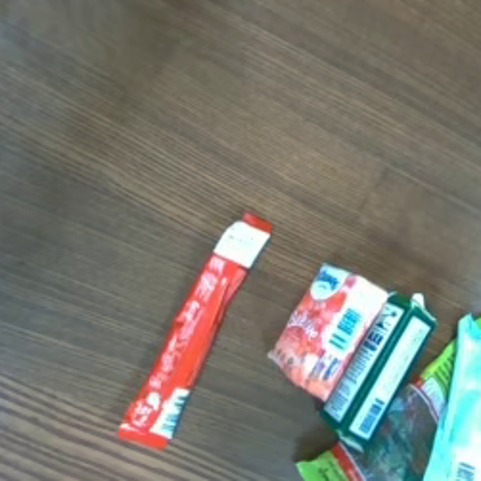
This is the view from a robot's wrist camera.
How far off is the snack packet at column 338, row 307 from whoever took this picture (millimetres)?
The camera is 371 mm from the snack packet at column 338, row 307.
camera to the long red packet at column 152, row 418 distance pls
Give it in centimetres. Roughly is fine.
About 37 cm from the camera.
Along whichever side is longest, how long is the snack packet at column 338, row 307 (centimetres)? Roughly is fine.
My estimate is 7 cm.
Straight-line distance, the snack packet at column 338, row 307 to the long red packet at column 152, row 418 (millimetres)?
Somewhere around 131 mm.
